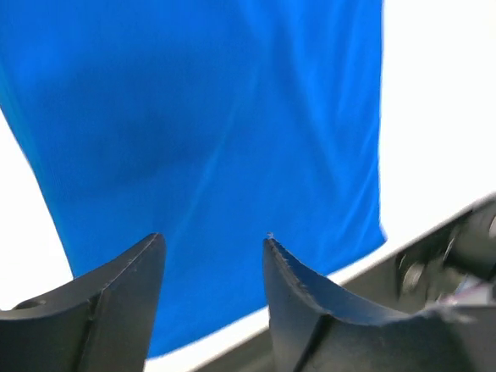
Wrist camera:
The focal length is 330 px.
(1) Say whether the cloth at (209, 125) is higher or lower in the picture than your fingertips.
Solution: Higher
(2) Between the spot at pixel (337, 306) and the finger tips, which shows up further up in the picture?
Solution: The finger tips
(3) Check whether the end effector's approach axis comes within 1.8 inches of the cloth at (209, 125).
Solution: Yes
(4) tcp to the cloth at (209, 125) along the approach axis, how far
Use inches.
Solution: 4.5 inches
